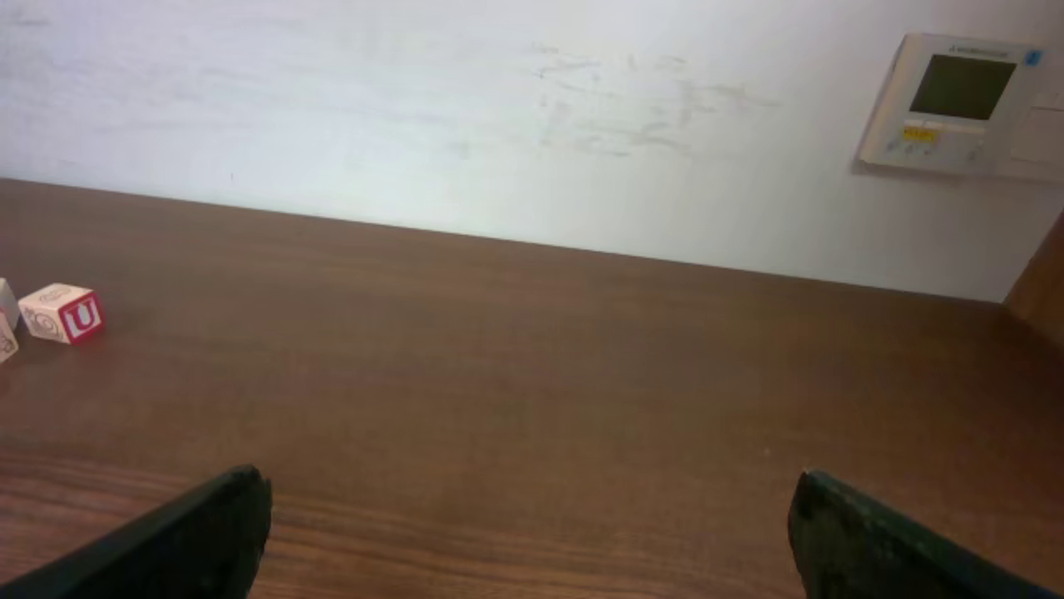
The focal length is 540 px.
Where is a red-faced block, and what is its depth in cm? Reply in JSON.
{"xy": [60, 308], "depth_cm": 36.7}
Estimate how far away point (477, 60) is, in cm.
54.6
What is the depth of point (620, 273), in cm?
59.4
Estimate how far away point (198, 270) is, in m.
0.495
